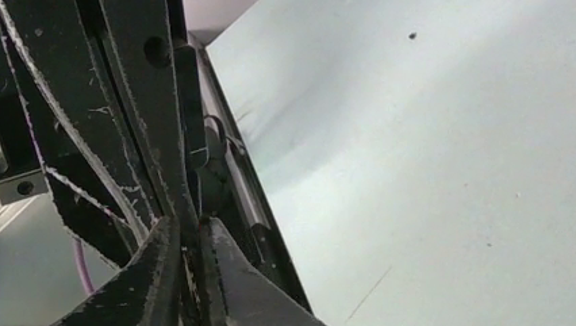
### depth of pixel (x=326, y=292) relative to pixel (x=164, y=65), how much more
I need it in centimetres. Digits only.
30.8

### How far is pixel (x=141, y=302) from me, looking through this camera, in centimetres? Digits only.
8.6

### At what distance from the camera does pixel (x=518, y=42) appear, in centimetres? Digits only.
48.2

